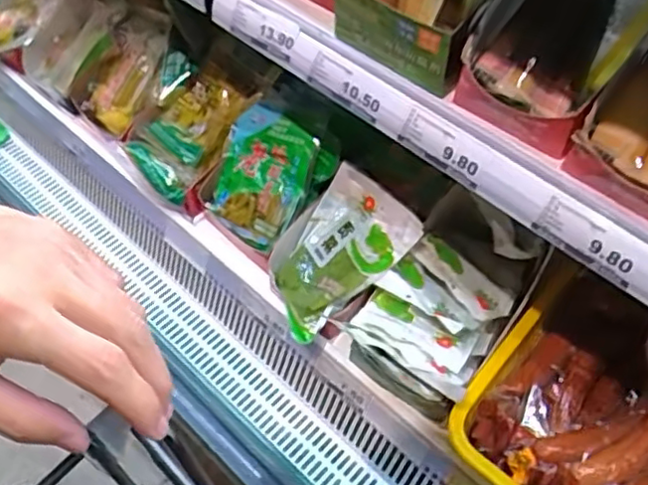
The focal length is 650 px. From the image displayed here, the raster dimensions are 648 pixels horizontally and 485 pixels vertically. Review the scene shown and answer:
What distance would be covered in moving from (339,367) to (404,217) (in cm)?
19.7

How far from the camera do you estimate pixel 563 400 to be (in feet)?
2.30

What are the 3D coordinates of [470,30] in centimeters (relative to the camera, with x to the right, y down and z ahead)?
(12.2, -17.6, 53.9)

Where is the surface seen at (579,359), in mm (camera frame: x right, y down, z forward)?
(281, 128, 712)

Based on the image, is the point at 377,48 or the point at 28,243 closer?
the point at 28,243

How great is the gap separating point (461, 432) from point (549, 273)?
0.21 meters

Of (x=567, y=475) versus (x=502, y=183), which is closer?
(x=502, y=183)

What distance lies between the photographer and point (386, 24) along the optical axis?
21.91 inches

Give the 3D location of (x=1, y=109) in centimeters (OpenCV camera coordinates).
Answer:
(-55.9, -23.0, 112.4)

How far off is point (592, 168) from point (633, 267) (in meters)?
0.08

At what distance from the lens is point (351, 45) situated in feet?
2.02

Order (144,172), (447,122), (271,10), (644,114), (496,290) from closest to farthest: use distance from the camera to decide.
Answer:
(644,114) → (447,122) → (271,10) → (496,290) → (144,172)

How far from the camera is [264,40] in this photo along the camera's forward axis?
0.66 m

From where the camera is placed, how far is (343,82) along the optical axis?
2.017 feet

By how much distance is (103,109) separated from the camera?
3.128 ft

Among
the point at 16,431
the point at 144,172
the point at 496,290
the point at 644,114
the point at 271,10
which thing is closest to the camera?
the point at 16,431

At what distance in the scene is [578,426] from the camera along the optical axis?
691 millimetres

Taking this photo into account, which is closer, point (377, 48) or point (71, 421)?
point (71, 421)

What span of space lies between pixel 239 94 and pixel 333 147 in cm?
17.7

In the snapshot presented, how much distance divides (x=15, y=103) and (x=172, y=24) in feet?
1.12

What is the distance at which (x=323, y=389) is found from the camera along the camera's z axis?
32.43 inches

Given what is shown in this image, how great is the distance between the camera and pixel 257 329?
0.87m

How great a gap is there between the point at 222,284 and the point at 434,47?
478mm
